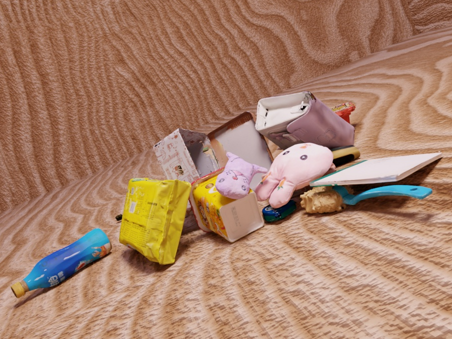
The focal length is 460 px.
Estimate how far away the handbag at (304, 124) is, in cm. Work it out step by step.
Edge pixels: (255, 128), (353, 126)
Actual size parallel to the image plane ≈ 21.8 cm
Size in the image = √((353 - 255)² + (128 - 126)²) = 98 px
Distance from the camera = focal length · actual size / size in the image = 460 · 21.8 / 98 = 102.3 cm
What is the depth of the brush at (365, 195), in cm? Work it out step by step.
Edge pixels: (315, 192), (431, 190)
Actual size parallel to the image plane ≈ 18.2 cm
Size in the image = √((431 - 315)² + (192 - 190)²) = 116 px
Distance from the camera = focal length · actual size / size in the image = 460 · 18.2 / 116 = 72.2 cm
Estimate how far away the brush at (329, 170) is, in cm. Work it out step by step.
Edge pixels: (254, 190), (334, 164)
Actual size parallel to the image plane ≈ 16.7 cm
Size in the image = √((334 - 254)² + (190 - 164)²) = 84 px
Distance from the camera = focal length · actual size / size in the image = 460 · 16.7 / 84 = 91.5 cm
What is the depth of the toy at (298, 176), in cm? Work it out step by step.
Edge pixels: (256, 198), (328, 148)
Actual size parallel to the image plane ≈ 16.3 cm
Size in the image = √((328 - 256)² + (198 - 148)²) = 88 px
Distance from the camera = focal length · actual size / size in the image = 460 · 16.3 / 88 = 85.2 cm
